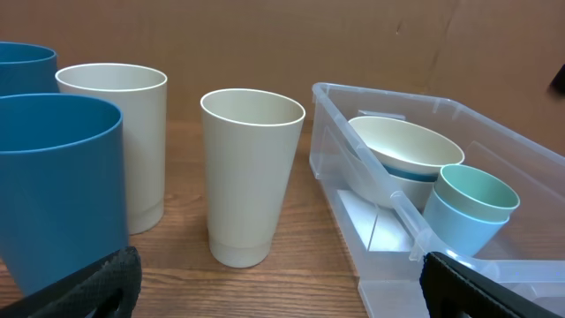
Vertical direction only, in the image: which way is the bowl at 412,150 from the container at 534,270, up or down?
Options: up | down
up
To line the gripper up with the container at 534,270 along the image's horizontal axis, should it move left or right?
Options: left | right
right
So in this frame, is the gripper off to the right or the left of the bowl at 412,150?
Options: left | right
left
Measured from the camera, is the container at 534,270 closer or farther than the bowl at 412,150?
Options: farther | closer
closer
